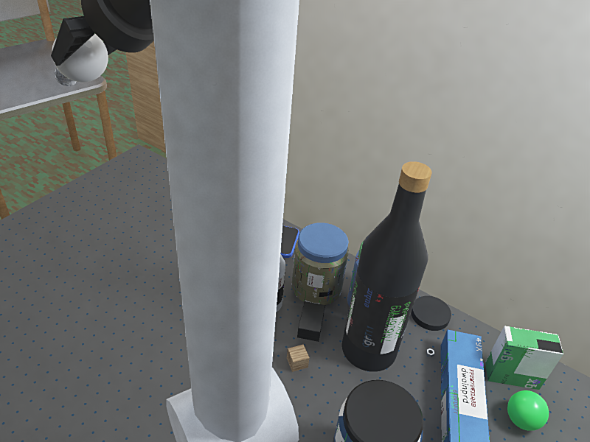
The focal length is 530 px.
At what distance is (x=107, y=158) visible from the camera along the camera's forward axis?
2145mm

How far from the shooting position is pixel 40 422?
2.048ft

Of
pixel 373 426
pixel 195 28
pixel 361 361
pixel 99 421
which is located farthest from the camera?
pixel 361 361

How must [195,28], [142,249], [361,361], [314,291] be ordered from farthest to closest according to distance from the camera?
[142,249] → [314,291] → [361,361] → [195,28]

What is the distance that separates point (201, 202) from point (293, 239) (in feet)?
2.044

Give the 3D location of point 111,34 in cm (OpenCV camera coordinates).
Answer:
(-17.3, -17.6, 50.4)

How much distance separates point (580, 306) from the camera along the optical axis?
1092 mm

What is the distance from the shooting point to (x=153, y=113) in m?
2.114

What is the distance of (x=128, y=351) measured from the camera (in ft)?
2.314

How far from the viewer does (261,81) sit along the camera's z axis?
0.218 metres

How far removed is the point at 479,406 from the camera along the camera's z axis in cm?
63.7

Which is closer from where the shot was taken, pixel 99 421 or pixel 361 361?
pixel 99 421

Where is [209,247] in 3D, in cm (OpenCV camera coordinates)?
(-4.4, 1.3, 27.4)

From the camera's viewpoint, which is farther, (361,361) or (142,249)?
(142,249)

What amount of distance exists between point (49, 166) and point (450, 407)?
74.52 inches

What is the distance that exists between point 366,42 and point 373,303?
0.633m

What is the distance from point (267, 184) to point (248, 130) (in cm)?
3.5

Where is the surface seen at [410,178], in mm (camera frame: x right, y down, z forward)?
(114, -42, 529)

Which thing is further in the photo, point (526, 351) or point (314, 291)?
point (314, 291)

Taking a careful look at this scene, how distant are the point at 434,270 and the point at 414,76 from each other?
47.1 centimetres

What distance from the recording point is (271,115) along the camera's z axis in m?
0.232

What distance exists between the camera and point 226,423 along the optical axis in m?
0.394

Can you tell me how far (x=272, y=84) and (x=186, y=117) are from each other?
0.039 metres
